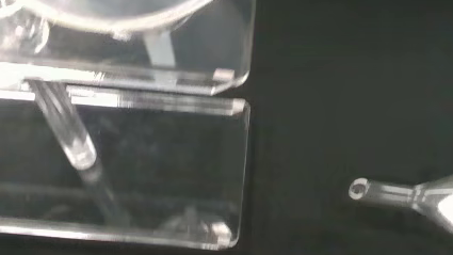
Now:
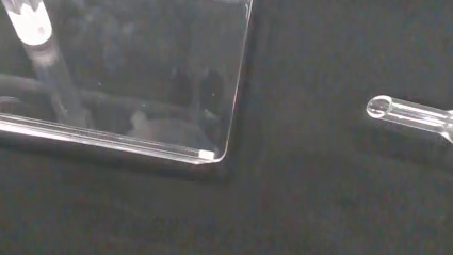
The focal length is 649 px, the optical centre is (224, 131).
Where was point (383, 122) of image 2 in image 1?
[363, 201]
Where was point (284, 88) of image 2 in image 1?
[281, 180]
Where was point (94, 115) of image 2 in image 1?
[134, 217]
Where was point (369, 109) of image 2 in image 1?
[351, 192]
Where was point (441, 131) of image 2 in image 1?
[411, 204]
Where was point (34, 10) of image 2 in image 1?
[83, 142]
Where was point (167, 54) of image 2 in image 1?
[187, 163]
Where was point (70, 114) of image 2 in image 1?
[115, 217]
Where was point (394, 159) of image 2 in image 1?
[377, 229]
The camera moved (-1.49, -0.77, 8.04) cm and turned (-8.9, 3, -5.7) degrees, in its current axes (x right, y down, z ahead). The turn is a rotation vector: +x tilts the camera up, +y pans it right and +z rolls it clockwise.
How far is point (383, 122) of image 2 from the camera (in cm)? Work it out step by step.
In image 1: (363, 201)
Lens distortion: small
Without the rotation = (363, 201) rotated by (8.9, -3, 5.7) degrees = (325, 111)
Shift in x = 325 - 383 = -58 px
Pixels from centre = 325 - 224 = 101 px
Depth = (focal length * move right - pixels from centre * move ahead) / shift = (649 * (-1.49) - 101 * 8.04) / (-58) = (-967.01 - 812.04) / (-58) = -1779.05 / (-58) = 30.7 cm
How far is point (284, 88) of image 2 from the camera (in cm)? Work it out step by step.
In image 1: (281, 180)
Lens distortion: small
Without the rotation = (281, 180) rotated by (8.9, -3, 5.7) degrees = (247, 83)
Shift in x = 247 - 284 = -37 px
Pixels from centre = 247 - 224 = 23 px
Depth = (focal length * move right - pixels from centre * move ahead) / shift = (649 * (-1.49) - 23 * 8.04) / (-37) = (-967.01 - 184.92) / (-37) = -1151.93 / (-37) = 31.1 cm
